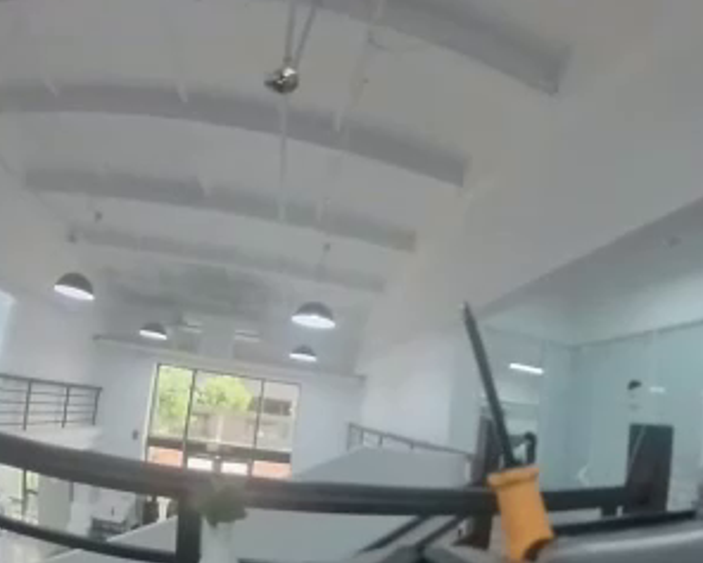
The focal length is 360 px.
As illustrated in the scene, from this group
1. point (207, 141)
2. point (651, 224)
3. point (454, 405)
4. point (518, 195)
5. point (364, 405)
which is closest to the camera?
point (651, 224)

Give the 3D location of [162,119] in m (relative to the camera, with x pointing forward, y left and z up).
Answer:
(3.638, 1.969, 1.742)

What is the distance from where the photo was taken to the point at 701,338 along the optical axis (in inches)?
94.49

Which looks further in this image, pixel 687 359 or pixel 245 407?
pixel 245 407

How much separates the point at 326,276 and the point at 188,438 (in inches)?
159.89

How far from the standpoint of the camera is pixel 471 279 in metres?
3.158

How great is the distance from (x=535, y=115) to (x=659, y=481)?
9.110 ft

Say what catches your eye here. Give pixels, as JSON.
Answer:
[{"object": "screwdriver", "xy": [516, 507]}]

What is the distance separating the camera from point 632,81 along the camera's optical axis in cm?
161.5

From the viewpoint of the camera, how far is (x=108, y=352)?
22.081ft

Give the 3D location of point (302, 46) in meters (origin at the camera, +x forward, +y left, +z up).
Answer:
(2.206, 0.333, 1.497)

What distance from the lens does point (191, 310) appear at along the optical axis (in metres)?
6.886

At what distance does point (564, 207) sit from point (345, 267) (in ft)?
14.797

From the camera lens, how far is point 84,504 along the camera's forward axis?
5.887m

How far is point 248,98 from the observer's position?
3433 millimetres

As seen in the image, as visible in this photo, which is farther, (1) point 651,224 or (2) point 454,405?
(2) point 454,405

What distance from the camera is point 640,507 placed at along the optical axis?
97.1cm

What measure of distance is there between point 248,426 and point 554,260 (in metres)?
6.135
